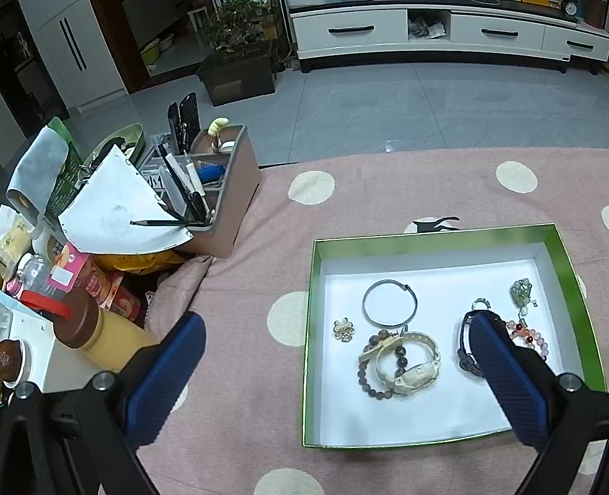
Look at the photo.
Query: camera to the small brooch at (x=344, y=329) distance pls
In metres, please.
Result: 0.348 m
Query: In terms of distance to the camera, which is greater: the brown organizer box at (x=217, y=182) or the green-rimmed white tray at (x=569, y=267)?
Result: the brown organizer box
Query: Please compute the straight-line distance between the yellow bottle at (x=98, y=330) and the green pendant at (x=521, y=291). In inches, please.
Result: 18.0 in
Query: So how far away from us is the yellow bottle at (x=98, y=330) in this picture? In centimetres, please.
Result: 27.2 cm
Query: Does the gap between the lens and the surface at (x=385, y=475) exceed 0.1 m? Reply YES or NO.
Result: YES
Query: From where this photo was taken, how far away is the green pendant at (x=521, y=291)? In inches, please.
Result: 12.3 in
